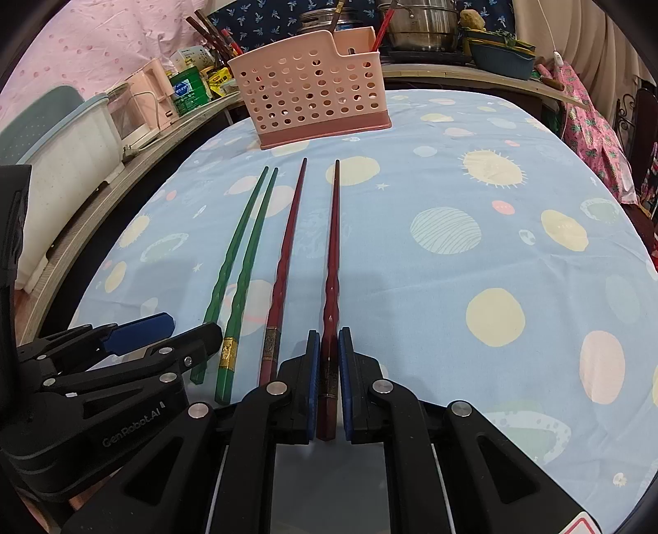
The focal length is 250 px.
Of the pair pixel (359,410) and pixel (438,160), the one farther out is pixel (438,160).
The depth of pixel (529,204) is 153 millimetres.
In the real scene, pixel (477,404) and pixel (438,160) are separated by 209 millimetres, point to point.
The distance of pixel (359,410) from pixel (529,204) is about 199 millimetres.
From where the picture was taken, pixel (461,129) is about 248 millimetres away.
